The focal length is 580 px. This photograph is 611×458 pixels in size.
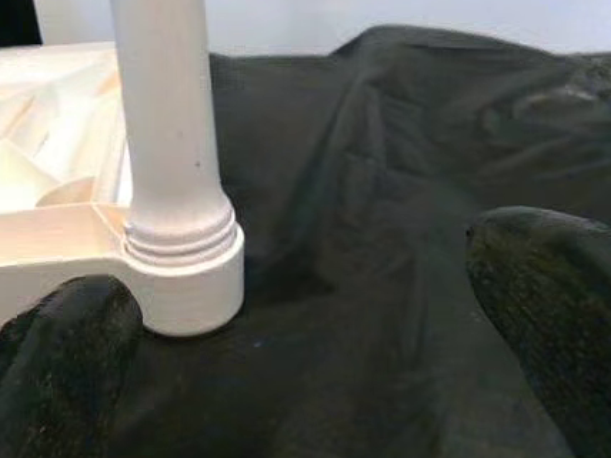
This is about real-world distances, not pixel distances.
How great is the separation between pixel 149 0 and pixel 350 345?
15.2 centimetres

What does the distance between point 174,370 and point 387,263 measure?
0.119m

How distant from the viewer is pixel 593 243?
78mm

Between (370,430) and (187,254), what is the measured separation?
0.091 m

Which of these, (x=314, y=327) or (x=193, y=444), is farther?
(x=314, y=327)

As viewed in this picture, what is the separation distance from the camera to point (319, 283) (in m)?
0.274

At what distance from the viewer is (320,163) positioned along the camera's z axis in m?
0.372

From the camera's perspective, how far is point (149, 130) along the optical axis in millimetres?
208

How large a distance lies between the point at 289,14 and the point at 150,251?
1.831ft

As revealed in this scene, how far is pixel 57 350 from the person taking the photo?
0.070m

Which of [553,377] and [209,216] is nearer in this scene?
[553,377]

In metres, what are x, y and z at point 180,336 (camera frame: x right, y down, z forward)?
(-0.050, 0.043, 0.230)

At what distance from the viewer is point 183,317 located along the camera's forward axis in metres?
0.226

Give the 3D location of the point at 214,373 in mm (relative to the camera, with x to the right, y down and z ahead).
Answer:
(-35, 55, 221)

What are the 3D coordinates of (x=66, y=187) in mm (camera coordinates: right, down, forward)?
(-121, -21, 283)

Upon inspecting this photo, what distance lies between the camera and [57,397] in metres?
0.068

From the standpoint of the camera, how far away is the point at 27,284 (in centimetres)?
22.5

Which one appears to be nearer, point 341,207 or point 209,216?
point 209,216

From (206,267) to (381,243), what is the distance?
0.110m

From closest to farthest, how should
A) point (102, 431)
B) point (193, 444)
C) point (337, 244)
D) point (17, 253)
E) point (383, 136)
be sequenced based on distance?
point (102, 431)
point (193, 444)
point (17, 253)
point (337, 244)
point (383, 136)

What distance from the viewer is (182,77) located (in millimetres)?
200

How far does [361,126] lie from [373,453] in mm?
268

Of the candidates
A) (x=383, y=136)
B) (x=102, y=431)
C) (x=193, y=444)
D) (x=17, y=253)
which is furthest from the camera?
(x=383, y=136)
